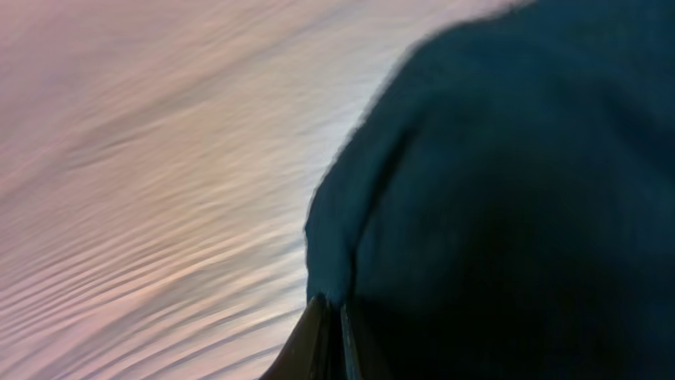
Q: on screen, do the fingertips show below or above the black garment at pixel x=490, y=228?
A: below
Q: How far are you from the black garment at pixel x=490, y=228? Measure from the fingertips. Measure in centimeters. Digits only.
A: 6.9
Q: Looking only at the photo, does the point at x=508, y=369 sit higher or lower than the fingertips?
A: lower
